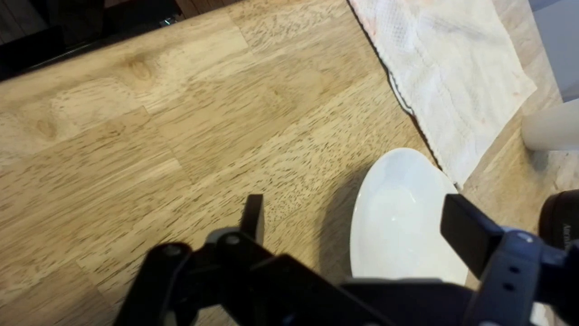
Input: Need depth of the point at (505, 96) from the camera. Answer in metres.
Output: 0.470 metres
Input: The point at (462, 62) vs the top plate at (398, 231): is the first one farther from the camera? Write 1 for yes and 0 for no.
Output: 1
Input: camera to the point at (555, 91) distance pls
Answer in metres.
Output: 0.578 metres
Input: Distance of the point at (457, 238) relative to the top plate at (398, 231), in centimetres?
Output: 18.8 centimetres
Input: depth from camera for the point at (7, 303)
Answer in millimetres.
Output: 179 millimetres
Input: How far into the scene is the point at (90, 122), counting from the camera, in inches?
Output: 8.1 inches
